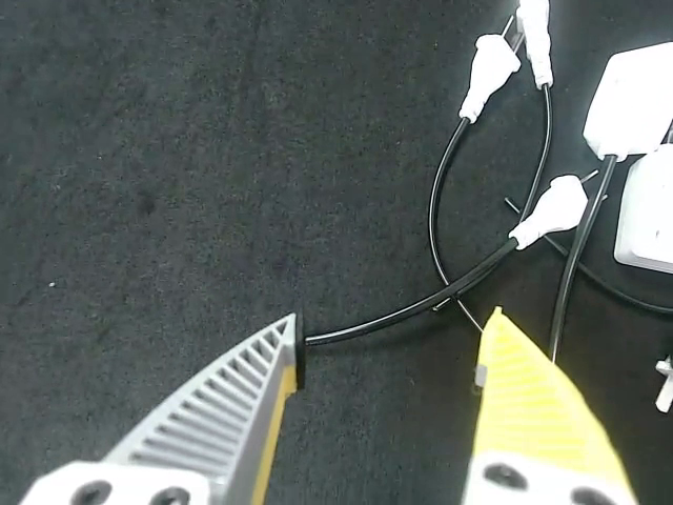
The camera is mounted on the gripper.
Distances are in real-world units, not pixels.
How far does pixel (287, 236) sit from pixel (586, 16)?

Approx. 18.7 centimeters.

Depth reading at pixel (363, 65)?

Approx. 23.6 centimeters.

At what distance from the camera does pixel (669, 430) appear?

Approx. 20.1 centimeters.

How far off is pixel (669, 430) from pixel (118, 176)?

Approx. 26.9 centimeters.

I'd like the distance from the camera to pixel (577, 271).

Approx. 21.6 centimeters.

